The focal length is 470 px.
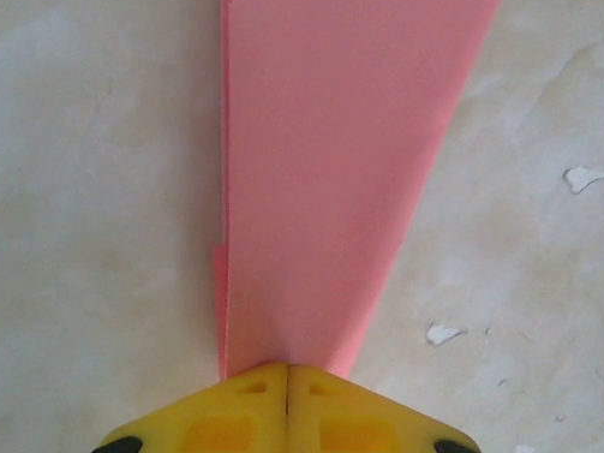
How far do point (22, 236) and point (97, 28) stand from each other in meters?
0.033

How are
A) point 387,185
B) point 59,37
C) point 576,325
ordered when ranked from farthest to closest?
point 576,325 → point 387,185 → point 59,37

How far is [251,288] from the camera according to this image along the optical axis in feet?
0.266

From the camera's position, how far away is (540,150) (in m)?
0.110

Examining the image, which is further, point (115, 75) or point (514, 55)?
point (514, 55)

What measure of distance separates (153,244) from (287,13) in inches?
1.70

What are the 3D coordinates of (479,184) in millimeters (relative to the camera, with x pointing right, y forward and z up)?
(39, 105, 9)

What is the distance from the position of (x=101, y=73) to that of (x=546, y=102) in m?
0.093

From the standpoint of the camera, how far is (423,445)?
0.063m

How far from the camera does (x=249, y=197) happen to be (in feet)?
0.255

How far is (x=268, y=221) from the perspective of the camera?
80 millimetres

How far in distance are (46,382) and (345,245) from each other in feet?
0.184

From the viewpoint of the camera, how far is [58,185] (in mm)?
70

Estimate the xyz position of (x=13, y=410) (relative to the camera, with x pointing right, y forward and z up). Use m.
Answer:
(-0.047, 0.075, -0.030)

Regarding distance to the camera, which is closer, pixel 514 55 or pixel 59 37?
pixel 59 37

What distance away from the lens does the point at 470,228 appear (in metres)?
0.107

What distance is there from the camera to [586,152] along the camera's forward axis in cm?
11.7
